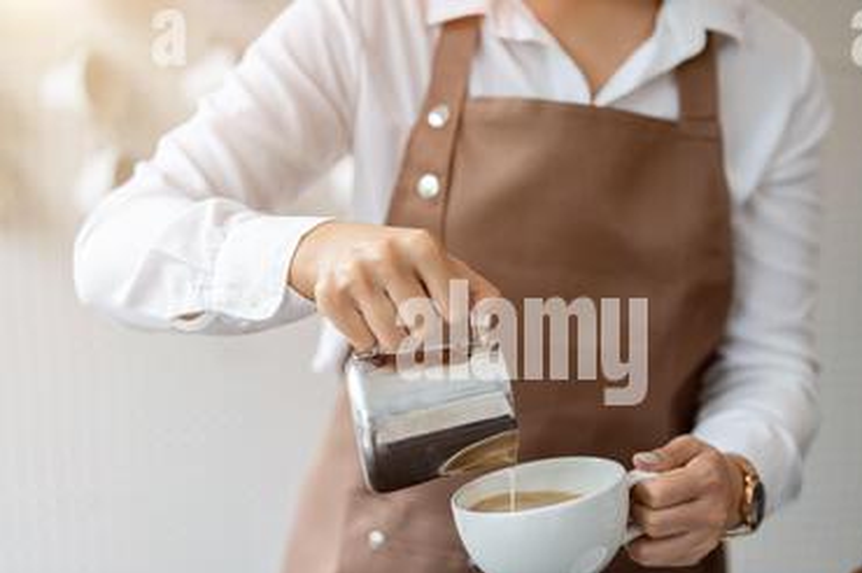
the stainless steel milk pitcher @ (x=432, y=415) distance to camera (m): 1.020
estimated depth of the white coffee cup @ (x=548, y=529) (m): 1.046
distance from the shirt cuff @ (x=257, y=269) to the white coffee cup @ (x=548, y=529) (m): 0.230
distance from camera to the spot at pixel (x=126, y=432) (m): 1.157
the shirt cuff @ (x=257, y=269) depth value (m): 1.063
